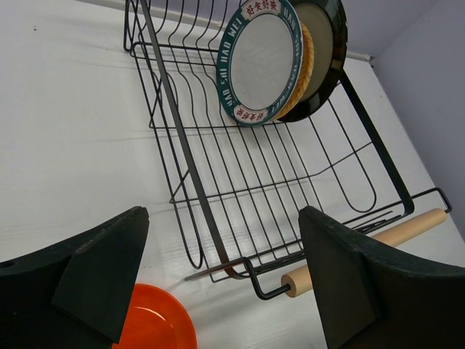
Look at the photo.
Query: I'm trying to figure out which is farther from the gripper's fingertips, the rack near (241, 182) or the orange plate near (158, 323). Which is it?
Result: The rack
Query: What lateral direction in this image must the tan woven plate near (309, 52) travel to become aligned with the gripper?
Result: Left
Query: Would you say my fingertips are to the left of the teal-rimmed white plate near (259, 63)? (yes/no)
Result: Yes
